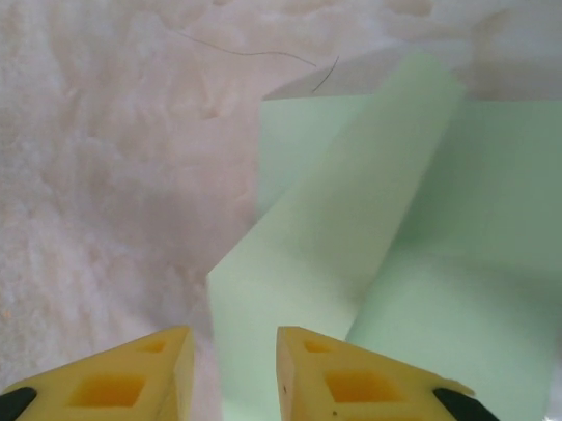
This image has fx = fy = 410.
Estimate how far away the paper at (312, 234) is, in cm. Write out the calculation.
True span ≈ 4.3 cm
Edge pixels: (272, 208), (374, 275)
Span in pixels = √((374 − 272)² + (275 − 208)²) = 122 px
Distance = focal length × true span / span in pixels = 410 × 4.3 / 122 = 14.5 cm
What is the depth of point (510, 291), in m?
0.10
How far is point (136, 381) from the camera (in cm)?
6.9
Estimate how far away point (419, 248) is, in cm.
11.3
